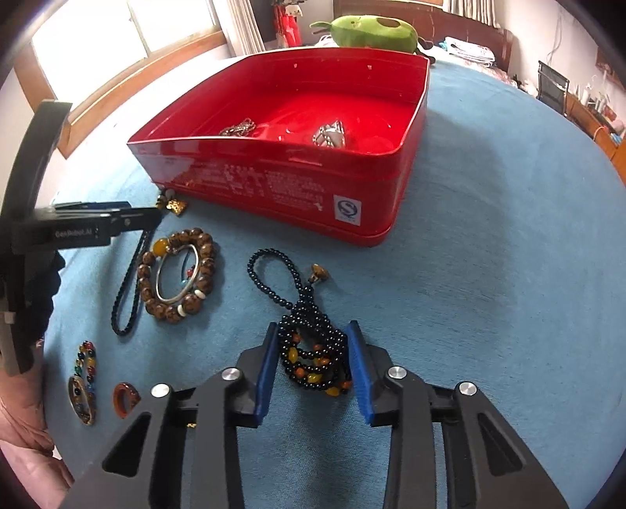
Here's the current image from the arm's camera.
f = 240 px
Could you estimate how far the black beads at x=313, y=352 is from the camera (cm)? ~11.7 centimetres
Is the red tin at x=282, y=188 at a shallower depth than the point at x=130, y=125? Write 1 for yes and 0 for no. 1
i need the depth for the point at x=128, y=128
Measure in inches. ~15.2 inches
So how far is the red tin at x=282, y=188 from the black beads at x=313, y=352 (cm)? ~9.1 centimetres
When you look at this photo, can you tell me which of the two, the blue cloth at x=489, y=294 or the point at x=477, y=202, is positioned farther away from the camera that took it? The point at x=477, y=202
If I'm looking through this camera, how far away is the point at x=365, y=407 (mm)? ~69 millimetres
